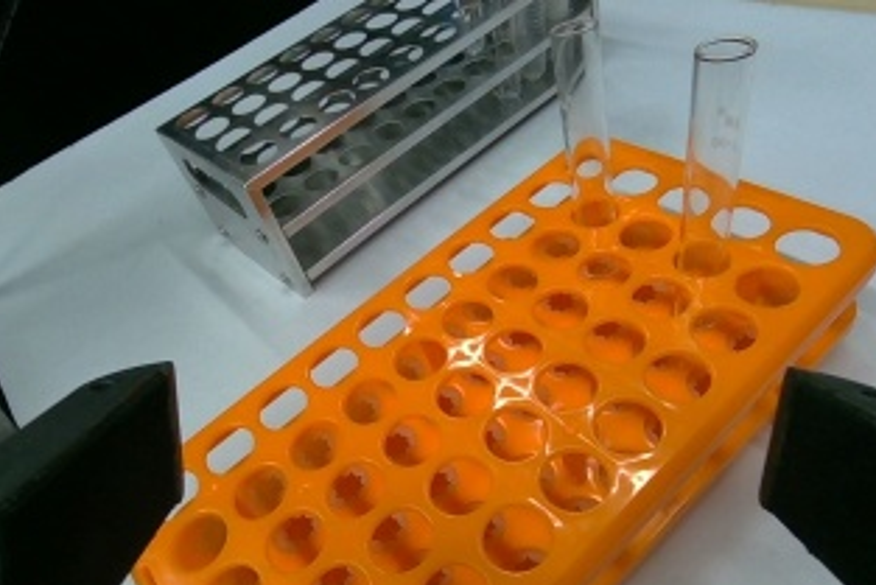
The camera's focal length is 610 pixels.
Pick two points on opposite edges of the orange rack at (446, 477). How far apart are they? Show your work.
Real size ≈ 12.6 cm
Edges: (395, 282), (624, 576)
Size in the image = √((624 - 395)² + (576 - 282)²) = 373 px
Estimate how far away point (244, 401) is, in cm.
21.5
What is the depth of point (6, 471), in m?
0.062
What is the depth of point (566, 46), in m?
0.191
